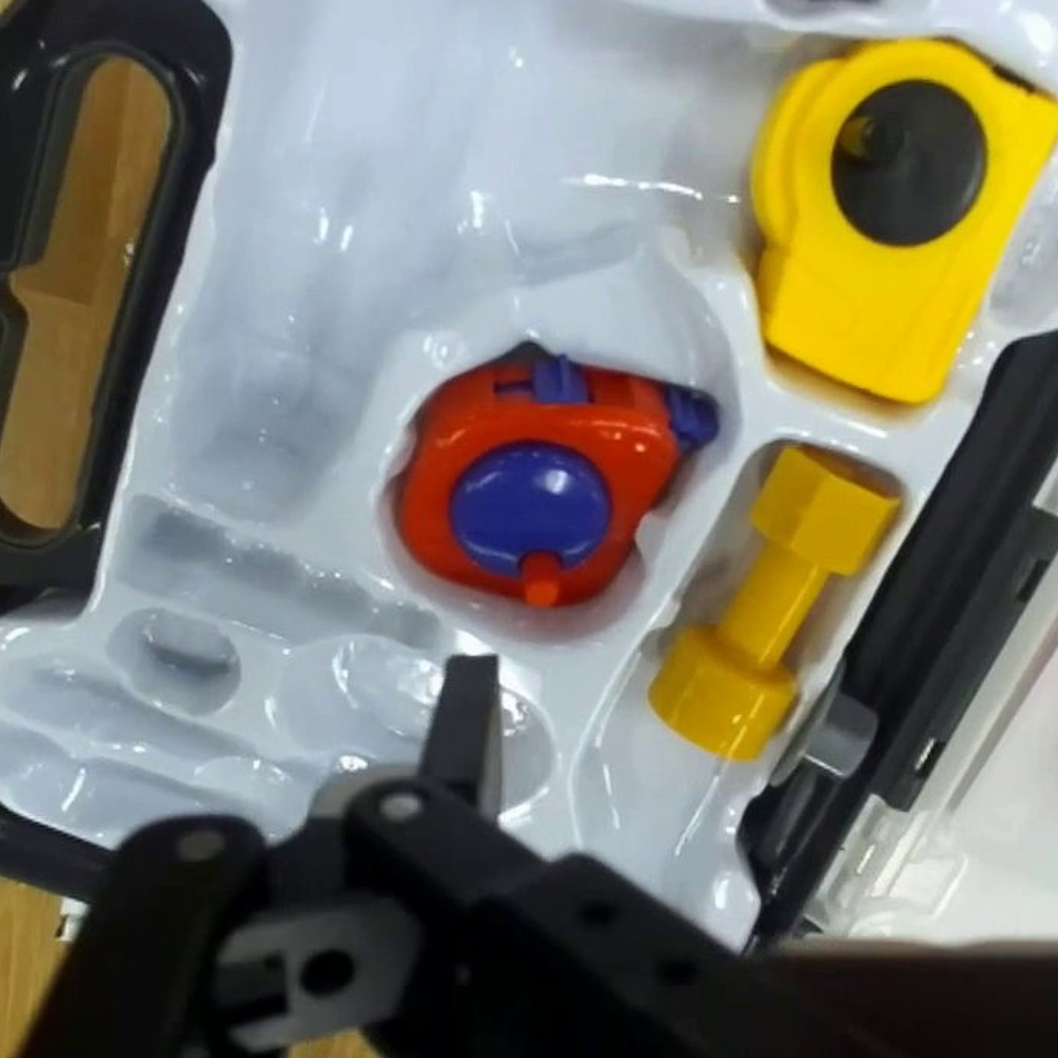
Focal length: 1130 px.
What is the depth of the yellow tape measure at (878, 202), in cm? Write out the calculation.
Actual span ≈ 5.0 cm
Endpoints: (756, 146), (998, 258)
Span in the image = √((998 - 756)² + (258 - 146)²) = 267 px
Depth = focal length · actual span / span in the image = 1130 · 5.0 / 267 = 21.2 cm
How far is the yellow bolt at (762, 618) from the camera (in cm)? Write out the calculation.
Actual span ≈ 6.6 cm
Endpoints: (694, 741), (849, 466)
Span in the image = √((849 - 694)² + (741 - 466)²) = 316 px
Depth = focal length · actual span / span in the image = 1130 · 6.6 / 316 = 23.6 cm
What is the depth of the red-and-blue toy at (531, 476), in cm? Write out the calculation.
Actual span ≈ 5.1 cm
Endpoints: (416, 446), (650, 508)
Span in the image = √((650 - 416)² + (508 - 446)²) = 242 px
Depth = focal length · actual span / span in the image = 1130 · 5.1 / 242 = 23.8 cm
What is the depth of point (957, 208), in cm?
20.7
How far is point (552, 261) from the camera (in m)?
0.240
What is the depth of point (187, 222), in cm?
23.1
